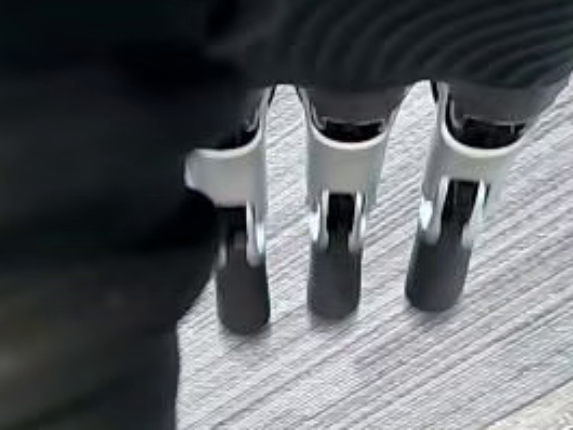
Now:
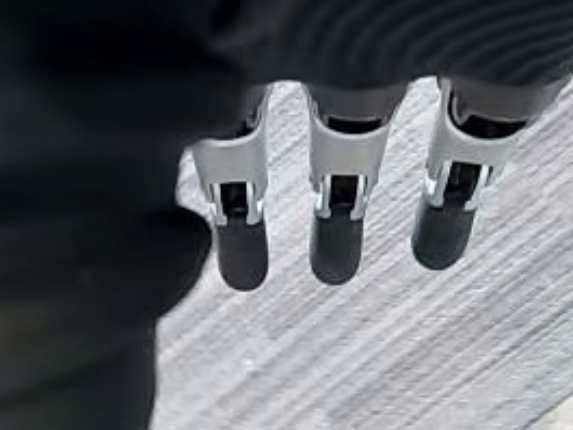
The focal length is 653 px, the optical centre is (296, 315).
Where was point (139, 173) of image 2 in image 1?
on the gripper
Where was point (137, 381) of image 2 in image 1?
on the gripper
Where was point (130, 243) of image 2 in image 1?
on the gripper
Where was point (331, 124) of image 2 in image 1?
on the gripper
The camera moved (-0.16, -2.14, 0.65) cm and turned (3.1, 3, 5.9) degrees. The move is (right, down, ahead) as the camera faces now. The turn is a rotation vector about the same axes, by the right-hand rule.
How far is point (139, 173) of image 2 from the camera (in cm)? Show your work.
In image 1: it moves with the camera, so can't triangulate
Depth by eye ~ 5.0 cm
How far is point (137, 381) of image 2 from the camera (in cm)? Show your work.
In image 1: it moves with the camera, so can't triangulate
Depth by eye ~ 6.2 cm
